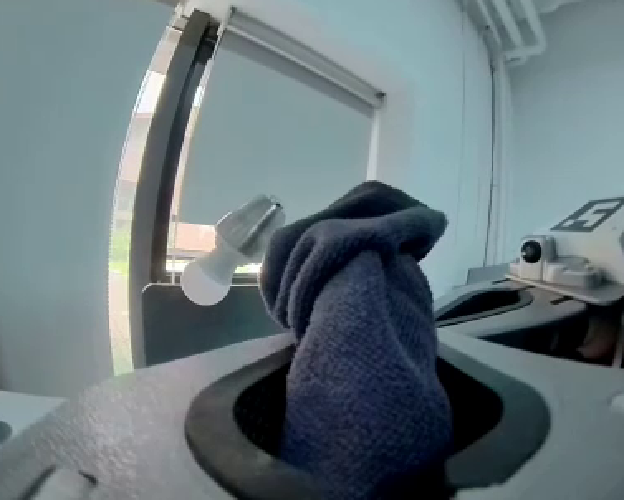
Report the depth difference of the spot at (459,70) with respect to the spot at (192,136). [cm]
approx. 39.5 cm
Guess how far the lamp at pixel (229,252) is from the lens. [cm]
approx. 23.5 cm
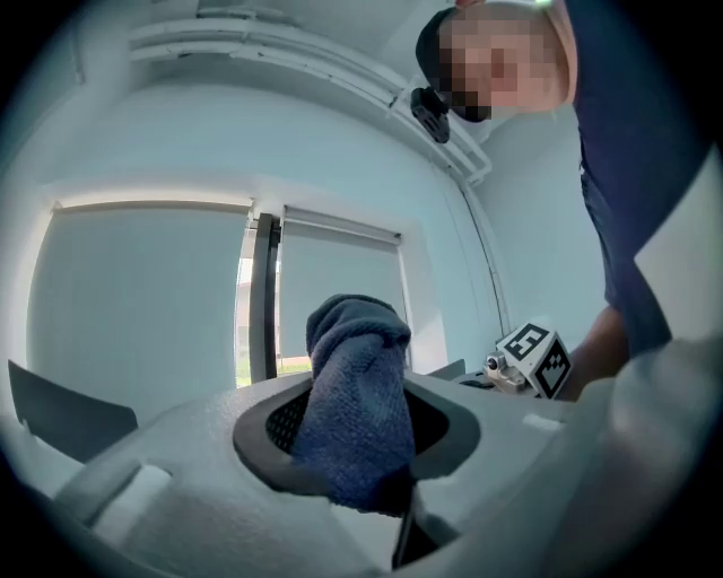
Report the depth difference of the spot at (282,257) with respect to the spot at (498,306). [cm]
approx. -70.4 cm
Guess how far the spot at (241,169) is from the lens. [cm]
approx. 51.1 cm
